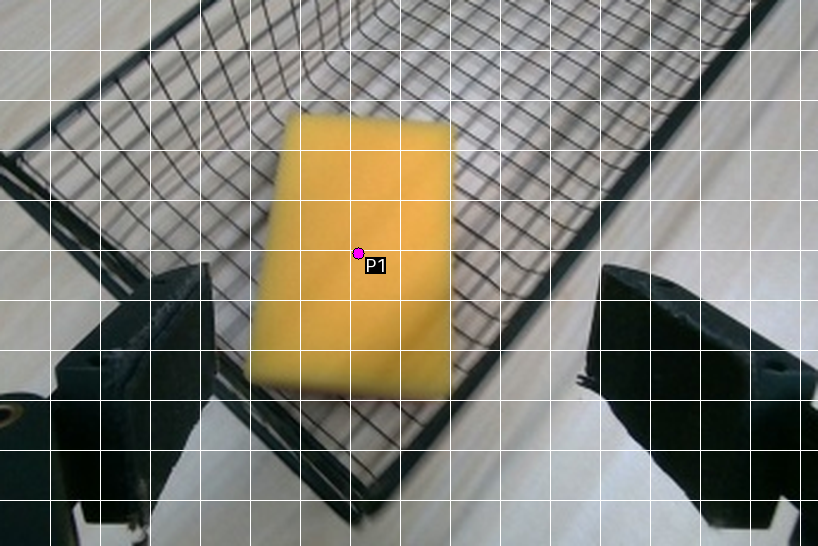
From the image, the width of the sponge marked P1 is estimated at 6.6 centimetres.
